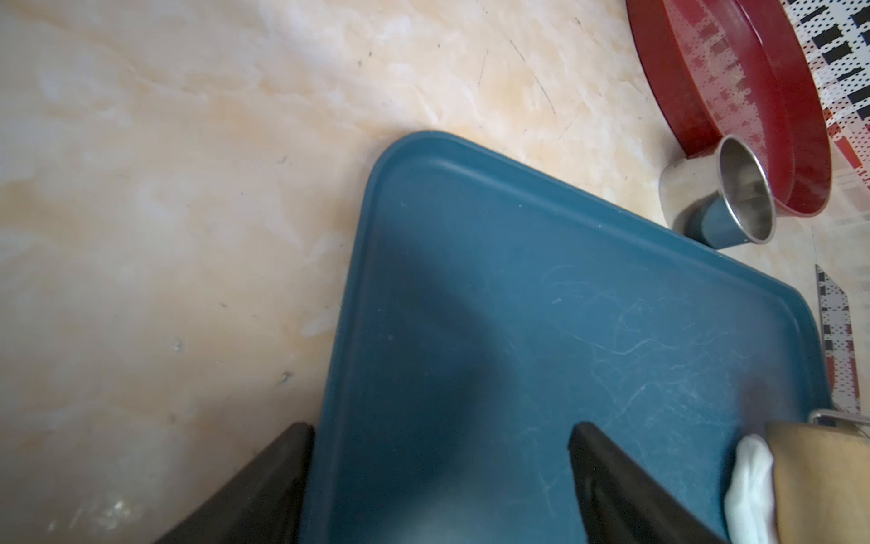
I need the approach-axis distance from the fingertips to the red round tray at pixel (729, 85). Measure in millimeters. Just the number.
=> 286
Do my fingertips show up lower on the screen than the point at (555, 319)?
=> yes
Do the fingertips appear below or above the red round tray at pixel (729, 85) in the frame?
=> below
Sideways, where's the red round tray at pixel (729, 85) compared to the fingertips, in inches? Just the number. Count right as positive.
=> 11.4
